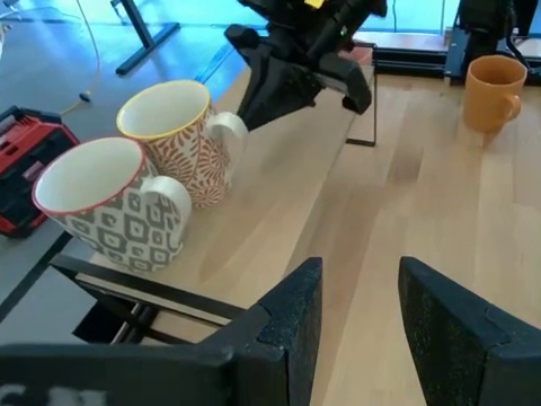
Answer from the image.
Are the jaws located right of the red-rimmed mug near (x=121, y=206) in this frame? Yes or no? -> Yes
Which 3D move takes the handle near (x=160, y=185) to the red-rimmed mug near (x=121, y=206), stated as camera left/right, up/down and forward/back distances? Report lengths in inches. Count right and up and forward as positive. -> [-0.9, -0.6, -0.5]
